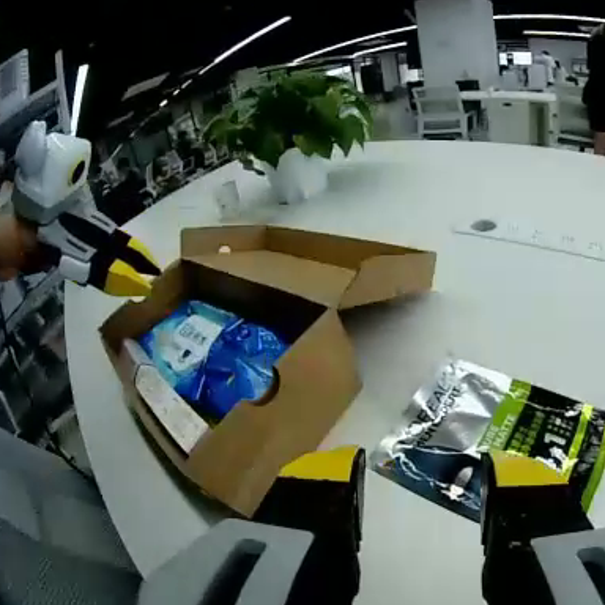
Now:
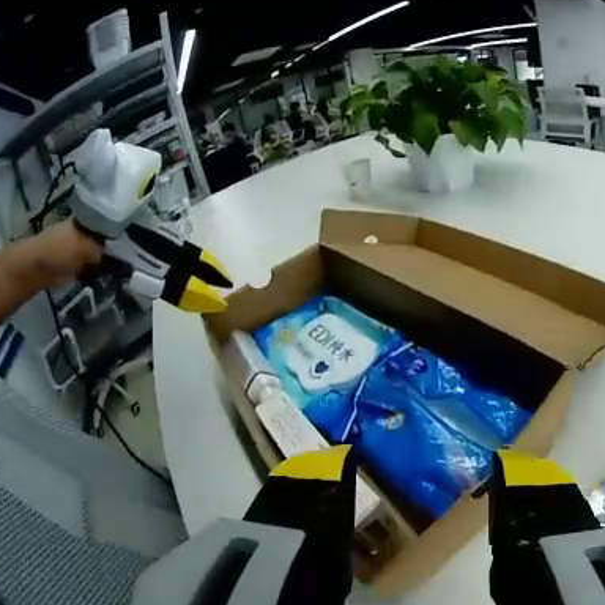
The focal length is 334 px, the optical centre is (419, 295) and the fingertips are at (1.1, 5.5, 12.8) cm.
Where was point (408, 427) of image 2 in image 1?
[235, 378]
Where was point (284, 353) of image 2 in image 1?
[163, 352]
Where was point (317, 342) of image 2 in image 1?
[184, 337]
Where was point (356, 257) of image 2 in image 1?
[208, 264]
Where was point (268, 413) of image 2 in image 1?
[144, 386]
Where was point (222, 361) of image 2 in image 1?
[118, 367]
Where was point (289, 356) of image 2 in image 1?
[166, 353]
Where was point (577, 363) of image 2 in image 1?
[337, 303]
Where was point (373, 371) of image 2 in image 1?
[215, 345]
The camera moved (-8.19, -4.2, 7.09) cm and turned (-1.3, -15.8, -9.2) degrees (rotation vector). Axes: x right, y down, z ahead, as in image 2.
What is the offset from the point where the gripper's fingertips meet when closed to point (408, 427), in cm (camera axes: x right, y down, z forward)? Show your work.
In image 1: (235, 378)
Lens distortion: significant, but it mostly cancels in the depth
With the camera's turn undone = (235, 378) rotated by (1.3, 15.8, 9.2) degrees = (333, 342)
Parallax in y = 342 - 427 = -85 px
Pixels from centre = 342 - 295 = 47 px
Depth = (focal length · move down - pixels from centre · move ahead) / parallax = (334 · (-4.2) - 47 · 7.09) / (-85) = (-1402.8 - 333.23) / (-85) = -1736.03 / (-85) = 20.4 cm
Right of the camera ≈ -0.7 cm
Down from the camera ≈ 8.6 cm
From the fingertips = (right, down, depth) - fingertips = (-0.7, 8.6, 20.4) - (1.1, 5.5, 12.8) = (-1.8, 3.1, 7.6) cm
If I closed now, would that point be between the fingertips? no
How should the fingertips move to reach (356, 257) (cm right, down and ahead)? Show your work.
In image 1: (208, 264)
Lens distortion: too large to triangulate
Depth ≈ 31.9 cm
Right of the camera = (x - centre x) · depth / focal length = (356 - 419) · 31.9 / 334 = -6.0 cm
Down from the camera = (y - centre y) · depth / focal length = (257 - 295) · 31.9 / 334 = -3.6 cm
From the fingertips = (right, down, depth) - fingertips = (-6.0, -3.6, 31.9) - (1.1, 5.5, 12.8) = (-7.1, -9.1, 19.1) cm
If I closed now, would that point be between the fingertips? no
